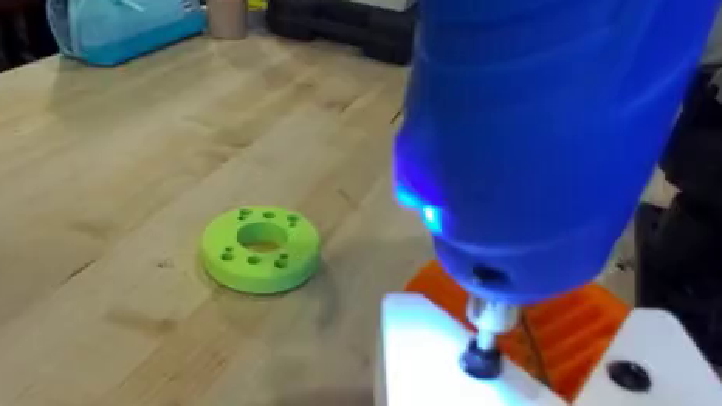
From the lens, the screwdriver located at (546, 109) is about 8.1 cm away.
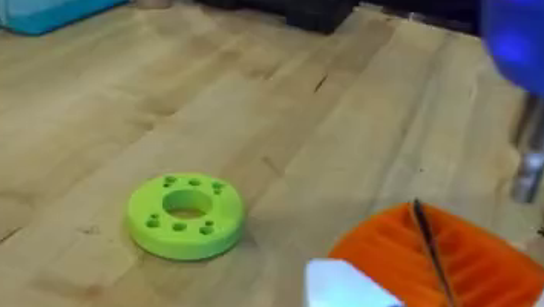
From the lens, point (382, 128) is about 61.4 cm away.
